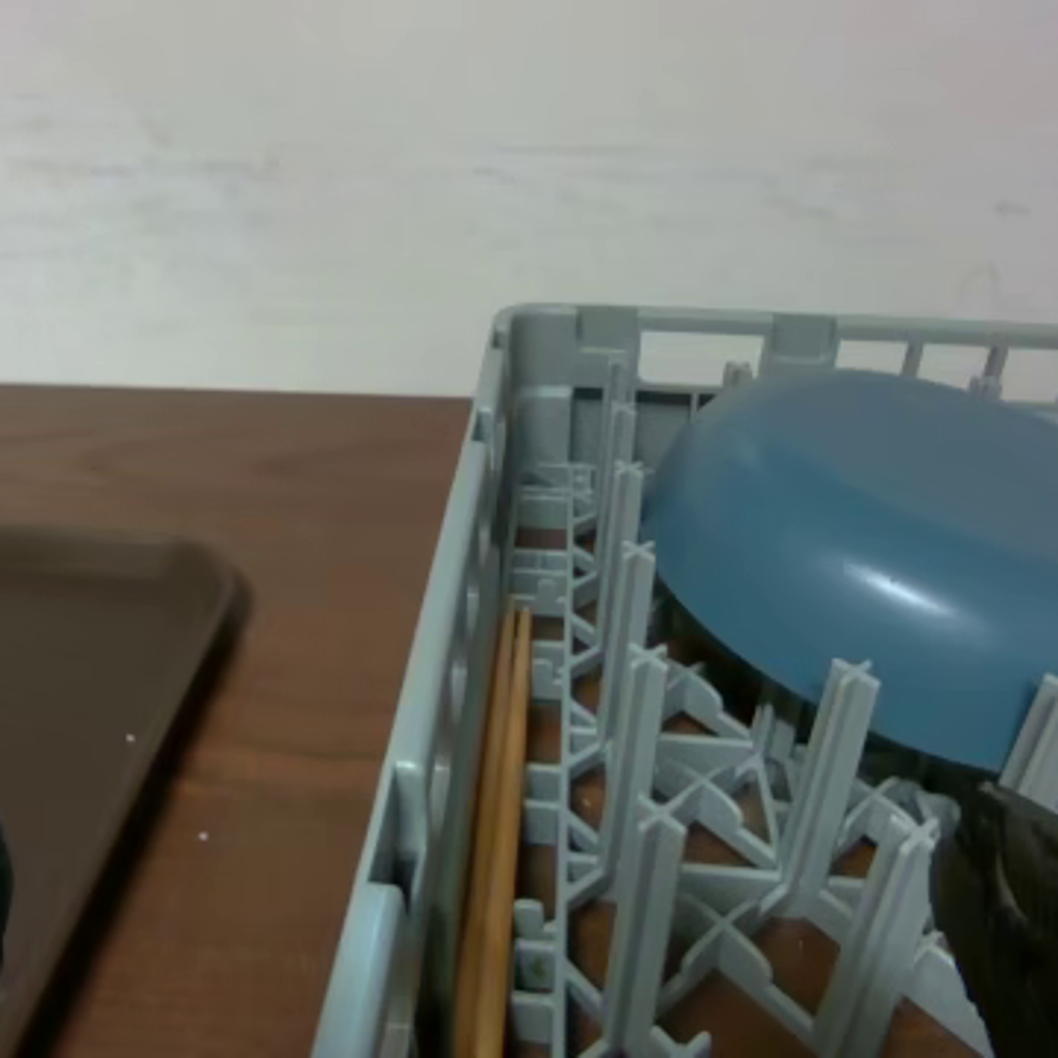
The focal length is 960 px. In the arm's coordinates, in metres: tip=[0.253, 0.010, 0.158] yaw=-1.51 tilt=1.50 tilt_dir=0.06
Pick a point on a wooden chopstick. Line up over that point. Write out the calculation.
Wooden chopstick: pixel (504, 853)
Where the gripper would land: below the picture
Gap right in the picture: about 0.011 m
Gap up in the picture: about 0.125 m
Picture right, in the arm's axes = (cos(yaw), sin(yaw)) = (cos(-1.51), sin(-1.51)) = (0.061, -0.998)
Picture up, in the arm's axes = (-sin(yaw), cos(yaw)) = (0.998, 0.061)
Move = gap right * picture right + gap up * picture up = 0.011 * (0.061, -0.998) + 0.125 * (0.998, 0.061) = (0.125, -0.003) m
Goal = tip + move = (0.253, 0.010) + (0.125, -0.003) = (0.378, 0.007) m
Length of the move = sqrt(0.125^2 + (-0.003)^2) = 0.125 m
Lined up to begin with (within 0.02 m)? 0.125 >= 0.02, so no
